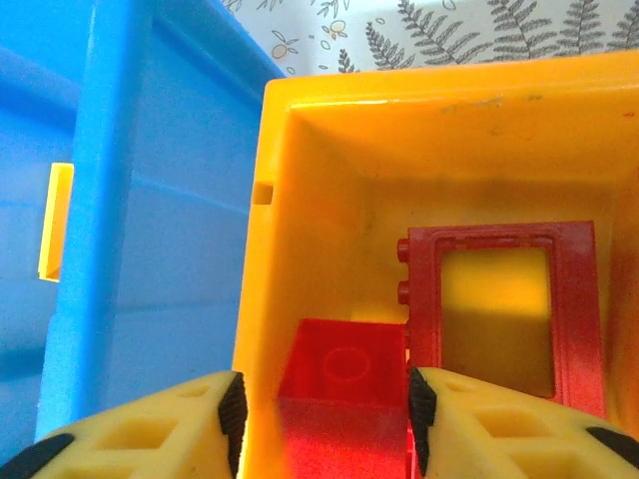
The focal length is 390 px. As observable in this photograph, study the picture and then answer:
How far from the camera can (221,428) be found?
78 millimetres

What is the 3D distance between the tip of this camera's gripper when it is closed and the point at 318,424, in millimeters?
11

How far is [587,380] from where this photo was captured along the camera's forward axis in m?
0.12

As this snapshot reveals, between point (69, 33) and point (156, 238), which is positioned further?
point (69, 33)

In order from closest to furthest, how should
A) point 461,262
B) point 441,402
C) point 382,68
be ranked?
point 441,402
point 461,262
point 382,68

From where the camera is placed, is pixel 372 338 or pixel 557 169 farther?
pixel 557 169

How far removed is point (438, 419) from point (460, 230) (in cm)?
7.5

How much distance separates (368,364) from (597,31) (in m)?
0.16

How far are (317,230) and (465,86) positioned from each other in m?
0.06

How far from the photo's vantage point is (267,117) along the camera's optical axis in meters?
0.12

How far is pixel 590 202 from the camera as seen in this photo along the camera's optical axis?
14.2 centimetres

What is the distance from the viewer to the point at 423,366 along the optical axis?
13.4cm

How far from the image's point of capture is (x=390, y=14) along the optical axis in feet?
0.62

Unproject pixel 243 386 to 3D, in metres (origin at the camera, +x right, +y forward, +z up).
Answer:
(-0.019, 0.094, -0.036)

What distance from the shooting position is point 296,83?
0.368ft

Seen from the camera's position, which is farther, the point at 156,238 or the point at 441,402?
the point at 156,238

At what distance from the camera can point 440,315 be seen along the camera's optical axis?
0.14 metres

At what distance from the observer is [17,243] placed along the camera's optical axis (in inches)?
7.91

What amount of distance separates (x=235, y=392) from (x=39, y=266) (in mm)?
184

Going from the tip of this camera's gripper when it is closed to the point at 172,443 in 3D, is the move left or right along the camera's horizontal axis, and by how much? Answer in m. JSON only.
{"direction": "left", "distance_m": 0.025}

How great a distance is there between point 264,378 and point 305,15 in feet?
0.61

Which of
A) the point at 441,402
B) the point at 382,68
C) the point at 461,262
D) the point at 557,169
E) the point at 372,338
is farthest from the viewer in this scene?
the point at 382,68

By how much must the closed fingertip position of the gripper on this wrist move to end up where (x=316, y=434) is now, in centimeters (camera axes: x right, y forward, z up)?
(-0.3, 0.5, -1.4)

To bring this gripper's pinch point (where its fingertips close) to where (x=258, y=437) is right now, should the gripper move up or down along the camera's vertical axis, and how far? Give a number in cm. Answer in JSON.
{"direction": "down", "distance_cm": 2.1}

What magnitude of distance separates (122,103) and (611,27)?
181 mm

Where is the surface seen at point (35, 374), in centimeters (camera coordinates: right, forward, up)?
(-15.7, 21.0, -7.4)

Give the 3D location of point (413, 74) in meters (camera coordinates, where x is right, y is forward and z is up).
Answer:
(0.024, 0.101, 0.043)
